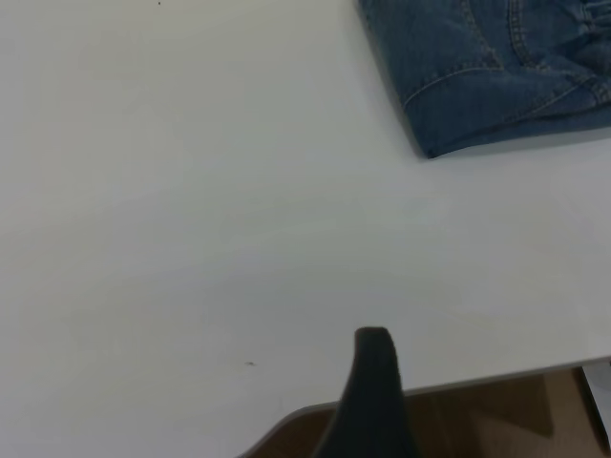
Compare the depth of pixel (217, 155) and pixel (87, 425). Which is farther? -> That's pixel (217, 155).
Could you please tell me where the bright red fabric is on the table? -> The fabric is blue, at the top right.
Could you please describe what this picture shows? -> A folded piece of blue denim lies near the top right of a pale, smooth tabletop, with a dark gripper part at the bottom edge and a brown surface below the table.
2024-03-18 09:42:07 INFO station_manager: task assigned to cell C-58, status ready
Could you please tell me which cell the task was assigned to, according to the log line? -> The task was assigned to cell C-58.
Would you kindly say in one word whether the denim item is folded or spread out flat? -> Folded
Check which of pixel (81, 413) and pixel (558, 207) is farther from the camera. -> Pixel (558, 207), I'd say.
Compute the depth of pixel (579, 70) in camera coordinates. -> Roughly 50.2 cm.
